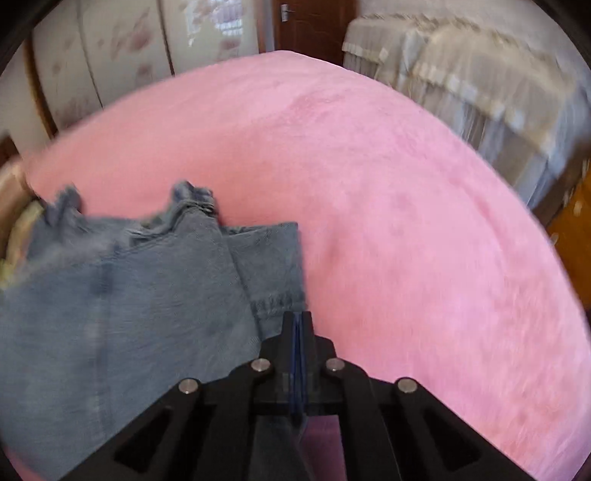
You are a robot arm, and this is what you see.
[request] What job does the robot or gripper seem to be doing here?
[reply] It seems to be handling or folding a piece of clothing.
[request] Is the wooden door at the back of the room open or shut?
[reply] The door looks shut.
[request] Give me the depth of the spot at pixel <210, 228>. Roughly is fine.
[reply] 15 cm
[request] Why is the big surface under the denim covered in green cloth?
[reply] It isn't green; the cloth is pink.
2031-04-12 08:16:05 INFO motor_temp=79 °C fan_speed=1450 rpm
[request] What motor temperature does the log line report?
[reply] The log line reports a motor temperature of 79 °C.
[request] What's the depth to the spot at pixel <249, 254>? Roughly is fine.
[reply] 14 cm
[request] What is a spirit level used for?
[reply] A spirit level is used to check whether a surface is perfectly horizontal or vertical.
[request] Tell me how far into the scene the jeans @ <125, 300> sits, measured from the camera. Roughly is fine.
[reply] 13 cm
